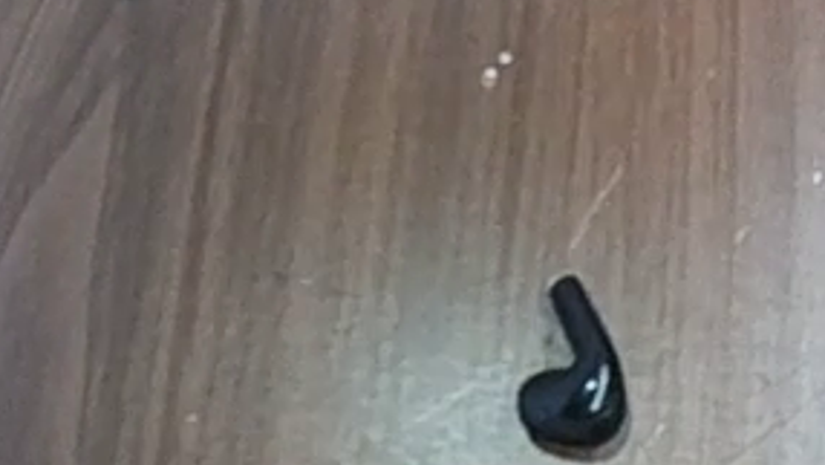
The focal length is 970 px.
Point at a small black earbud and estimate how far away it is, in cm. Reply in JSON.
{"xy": [575, 411], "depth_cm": 15.9}
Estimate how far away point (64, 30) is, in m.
0.22
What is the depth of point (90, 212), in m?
0.19
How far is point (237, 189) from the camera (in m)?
0.19
